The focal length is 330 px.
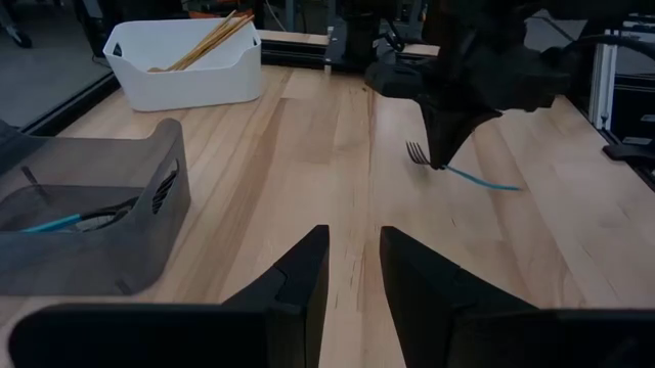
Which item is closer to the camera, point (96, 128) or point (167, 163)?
point (167, 163)

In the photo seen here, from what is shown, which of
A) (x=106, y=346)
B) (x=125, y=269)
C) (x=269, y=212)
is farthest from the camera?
(x=269, y=212)

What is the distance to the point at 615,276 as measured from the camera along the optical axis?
29.1 cm

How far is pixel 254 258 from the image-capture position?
0.944ft

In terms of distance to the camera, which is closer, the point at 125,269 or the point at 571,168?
the point at 125,269

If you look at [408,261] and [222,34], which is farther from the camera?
[222,34]

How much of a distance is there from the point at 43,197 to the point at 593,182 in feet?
1.964

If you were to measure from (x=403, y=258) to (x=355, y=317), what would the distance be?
18.9cm

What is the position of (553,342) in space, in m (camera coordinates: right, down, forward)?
(0.025, 0.018, 0.037)

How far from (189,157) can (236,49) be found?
22.2 centimetres

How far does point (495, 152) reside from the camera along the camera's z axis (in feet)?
1.396

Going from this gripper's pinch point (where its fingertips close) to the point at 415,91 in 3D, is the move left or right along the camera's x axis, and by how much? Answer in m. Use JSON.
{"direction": "right", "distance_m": 0.063}

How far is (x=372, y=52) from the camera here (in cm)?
56.7

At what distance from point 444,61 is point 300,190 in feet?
0.612

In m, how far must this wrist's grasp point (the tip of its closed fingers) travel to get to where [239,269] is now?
0.196

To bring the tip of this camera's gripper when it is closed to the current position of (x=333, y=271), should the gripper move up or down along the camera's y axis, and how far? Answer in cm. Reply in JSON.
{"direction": "down", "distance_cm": 5.3}

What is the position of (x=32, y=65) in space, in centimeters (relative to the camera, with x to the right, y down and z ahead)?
(-214.6, -87.6, 236.9)

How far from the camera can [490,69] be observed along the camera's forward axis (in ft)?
0.852

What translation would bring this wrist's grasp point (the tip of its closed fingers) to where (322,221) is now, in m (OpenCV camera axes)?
(-0.017, 0.014, 0.214)

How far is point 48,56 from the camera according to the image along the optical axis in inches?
97.76

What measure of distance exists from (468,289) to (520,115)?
53.1cm

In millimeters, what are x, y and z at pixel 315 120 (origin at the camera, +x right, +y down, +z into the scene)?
(-19, -93, 462)

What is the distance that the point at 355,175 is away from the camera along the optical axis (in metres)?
0.376

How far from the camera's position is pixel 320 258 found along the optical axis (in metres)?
0.081

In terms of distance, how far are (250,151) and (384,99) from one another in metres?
0.235

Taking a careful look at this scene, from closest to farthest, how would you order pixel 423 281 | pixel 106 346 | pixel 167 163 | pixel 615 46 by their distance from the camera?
1. pixel 106 346
2. pixel 423 281
3. pixel 167 163
4. pixel 615 46

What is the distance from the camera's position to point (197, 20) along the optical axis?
0.505m
